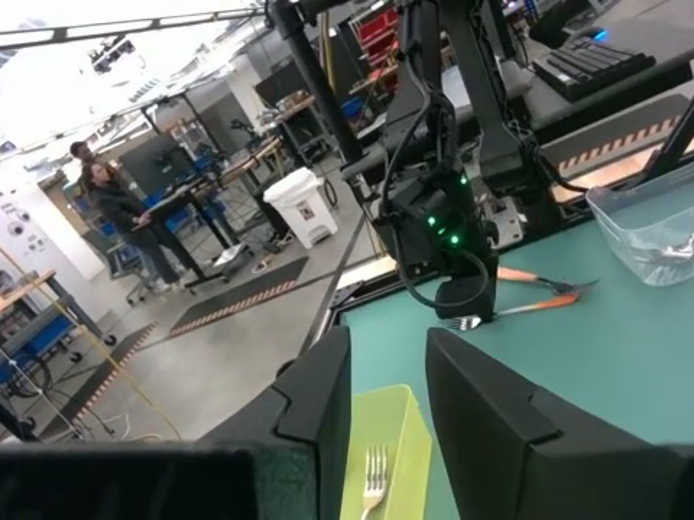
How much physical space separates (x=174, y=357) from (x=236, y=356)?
858 millimetres

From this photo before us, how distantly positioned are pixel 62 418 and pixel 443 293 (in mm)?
3643

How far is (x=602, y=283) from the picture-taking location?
0.543 metres

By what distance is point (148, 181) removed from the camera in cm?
447.6

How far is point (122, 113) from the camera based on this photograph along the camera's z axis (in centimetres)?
520.2

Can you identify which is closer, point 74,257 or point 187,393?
point 187,393

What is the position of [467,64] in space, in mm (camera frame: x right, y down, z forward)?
(151, -246, 588)

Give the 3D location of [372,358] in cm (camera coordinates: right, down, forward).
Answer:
(3.5, 13.9, 65.7)

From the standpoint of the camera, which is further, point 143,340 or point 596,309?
point 143,340

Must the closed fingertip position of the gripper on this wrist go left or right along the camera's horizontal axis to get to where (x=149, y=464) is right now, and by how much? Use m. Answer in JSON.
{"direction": "left", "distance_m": 0.025}

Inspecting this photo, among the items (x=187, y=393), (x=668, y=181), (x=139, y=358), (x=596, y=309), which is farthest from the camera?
(x=139, y=358)

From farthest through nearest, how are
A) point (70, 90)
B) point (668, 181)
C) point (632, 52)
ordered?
point (70, 90)
point (632, 52)
point (668, 181)

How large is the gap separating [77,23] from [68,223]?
2090 millimetres

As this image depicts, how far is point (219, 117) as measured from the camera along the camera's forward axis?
5.509 meters

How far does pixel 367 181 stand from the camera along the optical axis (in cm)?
115.2

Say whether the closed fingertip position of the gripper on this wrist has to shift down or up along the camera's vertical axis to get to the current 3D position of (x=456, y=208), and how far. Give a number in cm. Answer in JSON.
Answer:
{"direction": "up", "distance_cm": 7.5}

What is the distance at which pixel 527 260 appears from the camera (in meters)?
0.663

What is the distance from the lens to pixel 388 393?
0.482m

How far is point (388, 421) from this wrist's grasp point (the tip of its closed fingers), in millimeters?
413

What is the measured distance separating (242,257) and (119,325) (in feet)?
5.755

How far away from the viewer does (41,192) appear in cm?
504.1

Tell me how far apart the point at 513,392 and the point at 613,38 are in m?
1.328

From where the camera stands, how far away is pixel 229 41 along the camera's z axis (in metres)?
5.430

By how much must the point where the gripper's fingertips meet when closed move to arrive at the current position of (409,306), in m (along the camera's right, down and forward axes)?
(0.087, 0.052, 0.612)

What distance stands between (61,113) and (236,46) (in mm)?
2044

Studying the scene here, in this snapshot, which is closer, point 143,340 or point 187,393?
point 187,393

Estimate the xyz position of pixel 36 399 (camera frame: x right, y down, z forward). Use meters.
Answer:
(-2.442, 1.100, 3.637)
